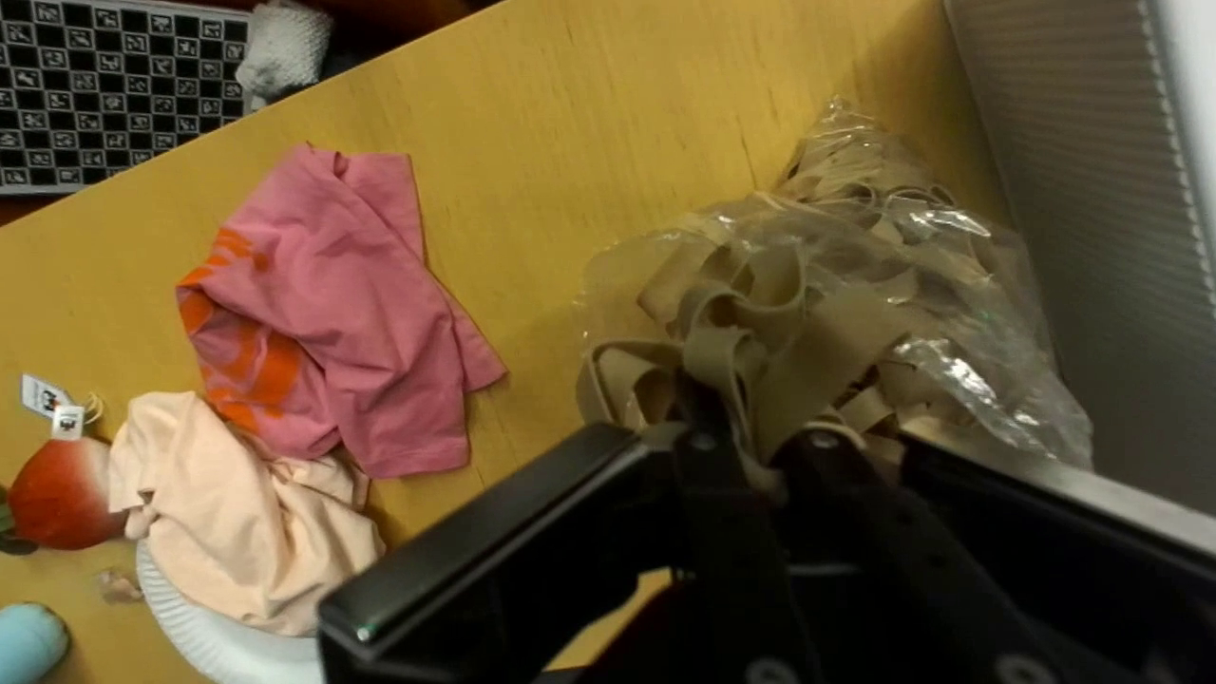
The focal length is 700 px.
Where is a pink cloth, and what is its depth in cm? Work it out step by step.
Location: (344, 350)
Edge pixels: (263, 181), (398, 475)
Apparent size = sqrt((398 - 263)^2 + (475 - 181)^2) = 324 px
Real size: about 20.7 cm
Distance from the camera = focal length * real size / apparent size = 700 * 20.7 / 324 = 44.7 cm
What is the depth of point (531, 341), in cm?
45.3
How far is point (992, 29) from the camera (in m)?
0.309
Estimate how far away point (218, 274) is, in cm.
39.0
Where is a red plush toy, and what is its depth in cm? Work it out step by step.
Location: (65, 519)
Edge pixels: (49, 442), (75, 549)
Apparent size = sqrt((75 - 49)^2 + (549 - 442)^2) = 110 px
Real size: about 8.1 cm
Distance from the camera = focal length * real size / apparent size = 700 * 8.1 / 110 = 51.5 cm
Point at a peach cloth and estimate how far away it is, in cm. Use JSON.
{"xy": [251, 523], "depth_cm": 45.5}
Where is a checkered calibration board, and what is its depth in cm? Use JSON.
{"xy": [120, 86], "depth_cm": 62.9}
